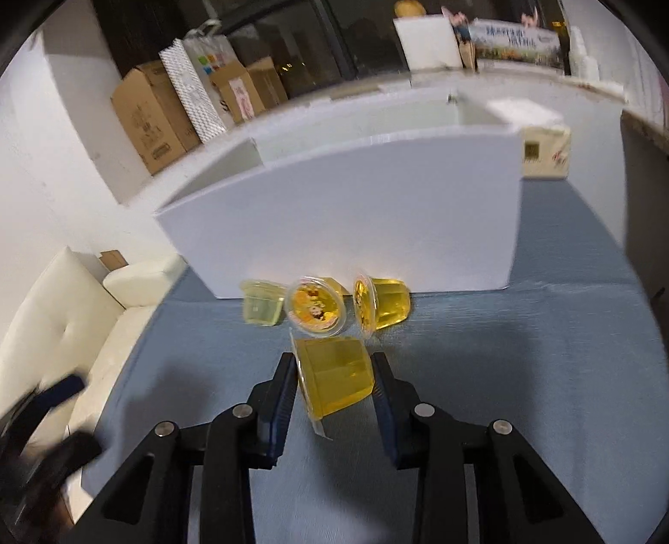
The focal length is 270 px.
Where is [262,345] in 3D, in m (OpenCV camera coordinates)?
(-0.059, 0.060, 0.207)

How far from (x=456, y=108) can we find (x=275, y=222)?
25.4 centimetres

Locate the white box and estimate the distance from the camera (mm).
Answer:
[357,219], 159 mm

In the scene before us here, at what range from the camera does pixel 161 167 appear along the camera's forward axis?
2.455ft

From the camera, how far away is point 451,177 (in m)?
0.125

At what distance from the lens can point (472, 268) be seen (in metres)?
0.165

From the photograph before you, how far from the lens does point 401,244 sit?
6.52 inches

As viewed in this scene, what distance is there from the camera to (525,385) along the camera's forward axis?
0.386ft

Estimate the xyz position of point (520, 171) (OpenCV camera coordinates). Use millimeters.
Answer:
(99, -56, 109)

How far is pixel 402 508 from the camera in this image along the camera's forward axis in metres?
0.093

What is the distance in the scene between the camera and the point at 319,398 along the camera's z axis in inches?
4.06

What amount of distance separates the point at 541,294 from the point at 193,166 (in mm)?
671

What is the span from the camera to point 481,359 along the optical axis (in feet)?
0.465

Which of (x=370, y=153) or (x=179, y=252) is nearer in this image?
(x=370, y=153)

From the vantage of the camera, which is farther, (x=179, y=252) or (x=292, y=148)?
(x=292, y=148)

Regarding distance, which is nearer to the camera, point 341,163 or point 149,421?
point 341,163

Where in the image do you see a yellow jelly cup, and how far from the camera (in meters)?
(336,376), 0.107 meters

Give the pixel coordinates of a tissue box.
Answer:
(544, 152)

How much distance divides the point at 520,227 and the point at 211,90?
2.920ft

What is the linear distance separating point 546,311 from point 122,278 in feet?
4.037
